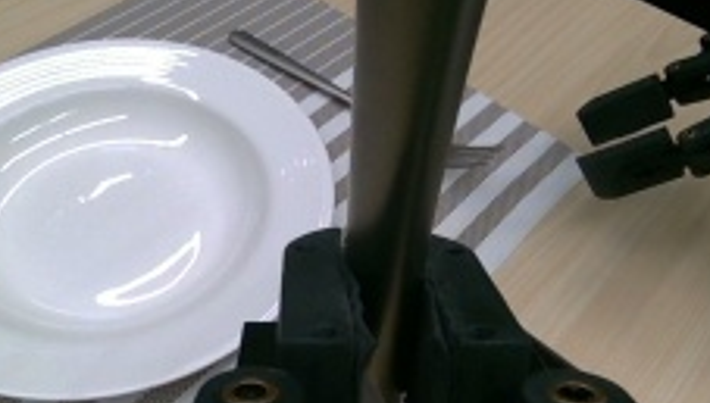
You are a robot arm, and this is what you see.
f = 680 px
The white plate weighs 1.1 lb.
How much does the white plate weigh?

The white plate weighs 1.1 lb.

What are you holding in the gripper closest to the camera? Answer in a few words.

A long, shiny metal object

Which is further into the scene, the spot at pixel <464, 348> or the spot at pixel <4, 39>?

the spot at pixel <4, 39>

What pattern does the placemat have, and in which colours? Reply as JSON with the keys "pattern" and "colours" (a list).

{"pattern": "stripes", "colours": ["grey", "white"]}

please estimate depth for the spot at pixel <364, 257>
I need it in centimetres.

9.1 cm

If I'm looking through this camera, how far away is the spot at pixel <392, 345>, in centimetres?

9.5 cm

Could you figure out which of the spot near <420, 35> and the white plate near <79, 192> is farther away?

the white plate

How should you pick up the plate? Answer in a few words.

Grip its rim gently, keep level

